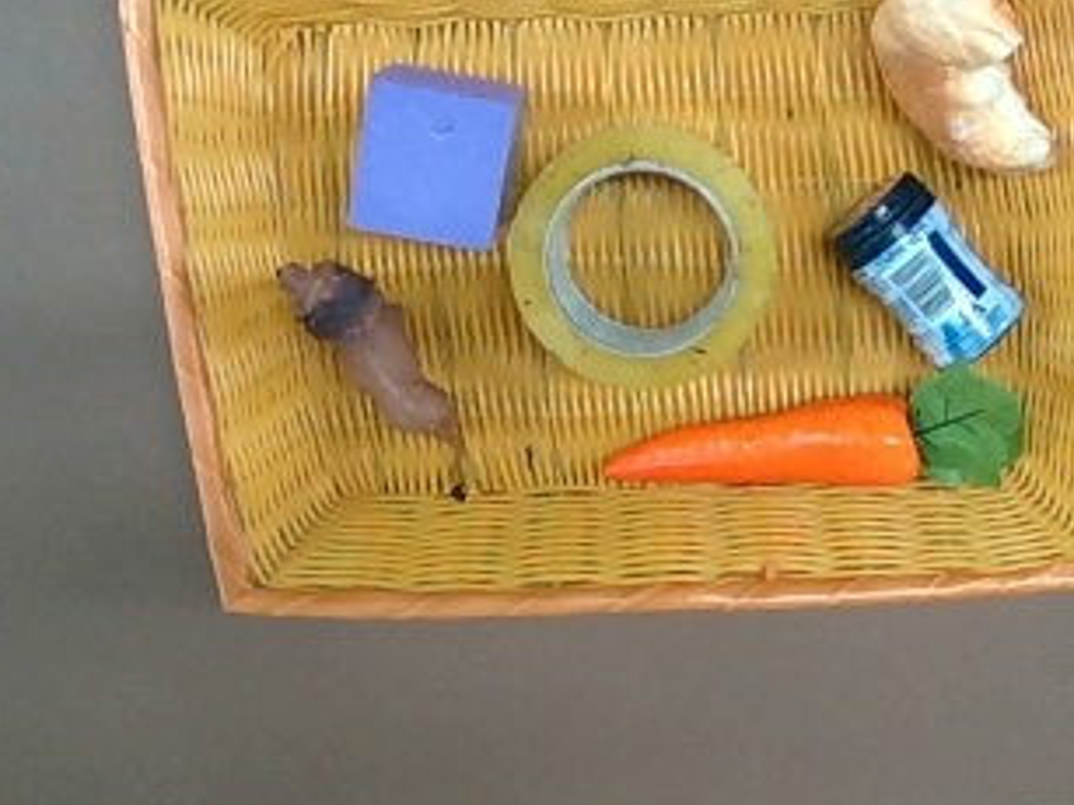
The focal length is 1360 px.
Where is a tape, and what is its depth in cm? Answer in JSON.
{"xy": [627, 355], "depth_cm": 58.1}
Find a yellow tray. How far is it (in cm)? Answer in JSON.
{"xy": [715, 22], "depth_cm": 58.8}
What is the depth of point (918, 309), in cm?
57.1
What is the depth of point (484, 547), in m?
0.599
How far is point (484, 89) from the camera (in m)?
0.565
